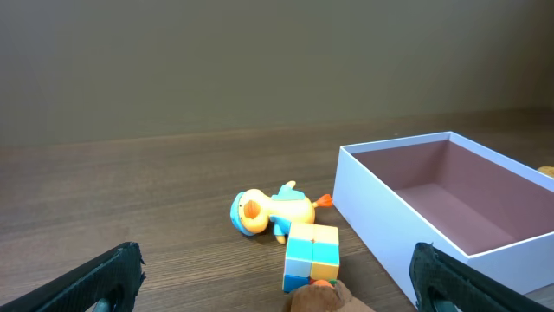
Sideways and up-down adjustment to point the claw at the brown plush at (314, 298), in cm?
Right 2.8 centimeters, down 11.3 centimeters

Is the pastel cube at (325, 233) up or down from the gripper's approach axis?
Down

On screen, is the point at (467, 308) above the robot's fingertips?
No

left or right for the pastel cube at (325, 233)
Right

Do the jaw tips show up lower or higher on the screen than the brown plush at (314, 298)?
Higher

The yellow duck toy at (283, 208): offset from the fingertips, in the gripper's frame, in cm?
Right 0.7 centimeters, down 12.5 centimeters, forward 19.6 centimeters

